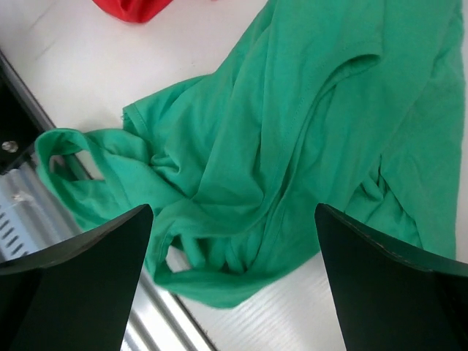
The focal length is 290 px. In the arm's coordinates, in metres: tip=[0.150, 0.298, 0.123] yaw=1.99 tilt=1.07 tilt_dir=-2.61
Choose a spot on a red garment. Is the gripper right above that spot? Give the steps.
Red garment: pixel (137, 11)
Spot straight below the gripper: (255, 218)
Offset right in the image ≈ -0.123 m
Offset up in the image ≈ 0.218 m
Image right, in the arm's axes = (cos(yaw), sin(yaw)) = (cos(1.99), sin(1.99)) = (-0.407, 0.913)
Image up, in the arm's axes = (-sin(yaw), cos(yaw)) = (-0.913, -0.407)
Move = offset right × image right + offset up × image up = -0.123 × (-0.407, 0.913) + 0.218 × (-0.913, -0.407) = (-0.149, -0.201) m
Goal = tip + move = (0.150, 0.298) + (-0.149, -0.201) = (0.001, 0.097) m
Length of the move = √((-0.149)² + (-0.201)²) = 0.250 m
Lined up (within 0.02 m)? 0.250 ≥ 0.02, so no
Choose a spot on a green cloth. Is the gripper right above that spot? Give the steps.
Green cloth: pixel (332, 106)
Spot straight below the gripper: (255, 218)
Offset right in the image ≈ 0.063 m
Offset up in the image ≈ 0.083 m
Image right, in the arm's axes = (cos(yaw), sin(yaw)) = (cos(1.99), sin(1.99)) = (-0.407, 0.913)
Image up, in the arm's axes = (-sin(yaw), cos(yaw)) = (-0.913, -0.407)
Move = offset right × image right + offset up × image up = 0.063 × (-0.407, 0.913) + 0.083 × (-0.913, -0.407) = (-0.101, 0.024) m
Goal = tip + move = (0.150, 0.298) + (-0.101, 0.024) = (0.049, 0.322) m
Length of the move = √((-0.101)² + 0.024²) = 0.104 m
Lined up (within 0.02 m)? 0.104 ≥ 0.02, so no
